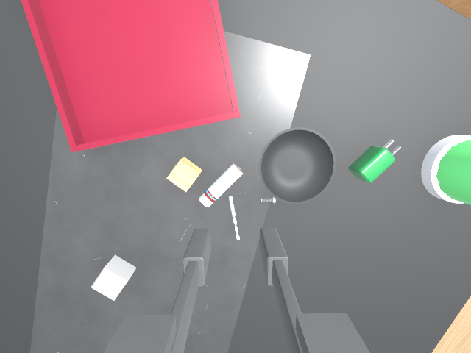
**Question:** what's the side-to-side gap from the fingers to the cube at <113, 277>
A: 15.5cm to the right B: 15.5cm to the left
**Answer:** B

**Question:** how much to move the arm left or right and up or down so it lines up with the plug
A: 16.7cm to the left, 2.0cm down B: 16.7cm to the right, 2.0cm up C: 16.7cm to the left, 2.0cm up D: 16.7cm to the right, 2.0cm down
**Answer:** B

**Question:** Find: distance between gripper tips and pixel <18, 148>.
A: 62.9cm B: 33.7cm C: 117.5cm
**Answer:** B

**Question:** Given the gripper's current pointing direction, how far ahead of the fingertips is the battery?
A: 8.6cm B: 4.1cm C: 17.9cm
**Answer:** C

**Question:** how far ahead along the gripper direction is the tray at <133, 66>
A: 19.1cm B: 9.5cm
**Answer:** A

